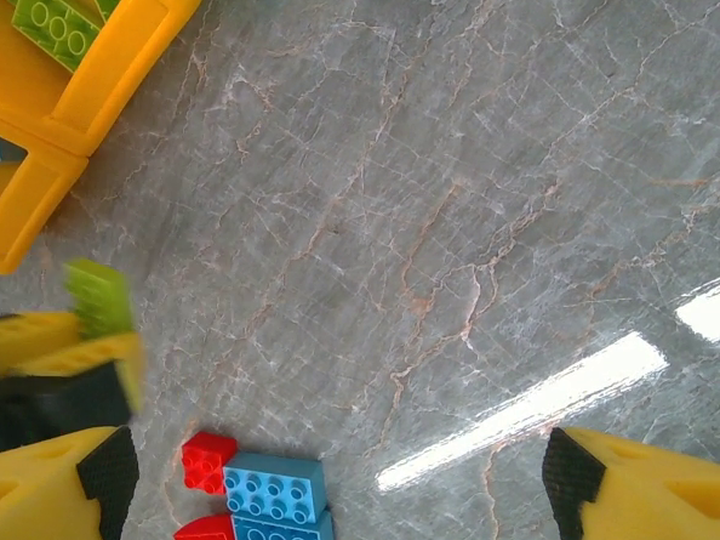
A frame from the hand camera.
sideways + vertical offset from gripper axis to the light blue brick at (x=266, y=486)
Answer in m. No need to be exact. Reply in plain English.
To line the gripper up with the light blue brick at (x=266, y=486) in its own frame, it should move 0.05 m to the left and 0.18 m down.
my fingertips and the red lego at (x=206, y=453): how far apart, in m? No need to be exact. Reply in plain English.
Measured from the fingertips, the red lego at (x=206, y=453) is 0.25 m away.
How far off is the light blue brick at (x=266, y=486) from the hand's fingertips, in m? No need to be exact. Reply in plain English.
The light blue brick at (x=266, y=486) lies roughly 0.23 m from the fingertips.
